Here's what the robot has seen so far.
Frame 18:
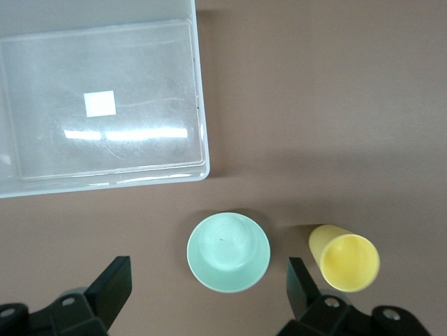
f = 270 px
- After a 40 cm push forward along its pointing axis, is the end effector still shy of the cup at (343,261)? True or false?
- false
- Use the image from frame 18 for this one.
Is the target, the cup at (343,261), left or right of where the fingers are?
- right
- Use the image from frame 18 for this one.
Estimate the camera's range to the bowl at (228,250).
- roughly 43.1 cm
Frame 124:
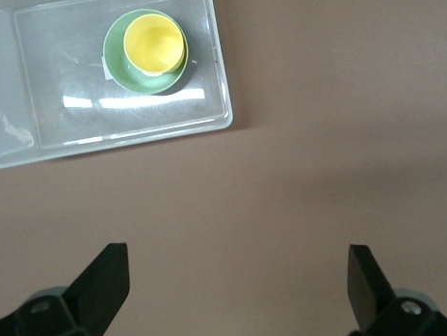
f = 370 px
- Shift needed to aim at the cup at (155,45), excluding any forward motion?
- left 14.3 cm, up 14.3 cm
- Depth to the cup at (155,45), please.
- roughly 53.2 cm
